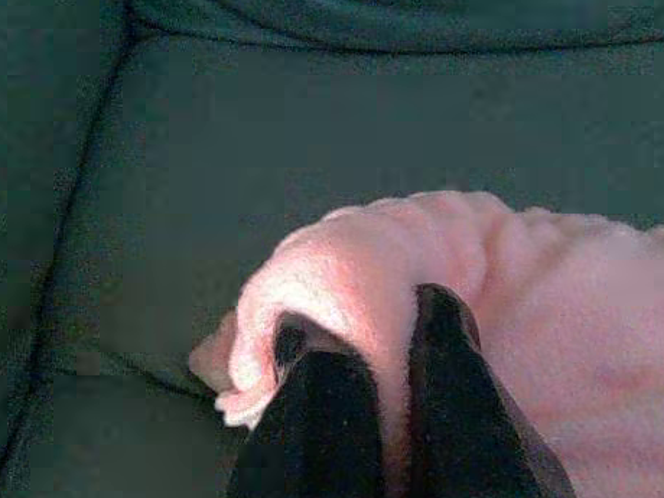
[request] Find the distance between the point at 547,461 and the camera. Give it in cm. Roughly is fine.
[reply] Maybe 6 cm.
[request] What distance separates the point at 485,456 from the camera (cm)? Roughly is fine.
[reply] Depth: 6 cm.
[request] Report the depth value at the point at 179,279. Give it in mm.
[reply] That's 292 mm.
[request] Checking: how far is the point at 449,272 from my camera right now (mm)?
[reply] Around 106 mm.
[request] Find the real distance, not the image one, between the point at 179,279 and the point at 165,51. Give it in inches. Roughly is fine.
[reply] Close to 7 in.
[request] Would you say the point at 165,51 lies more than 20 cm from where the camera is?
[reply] Yes
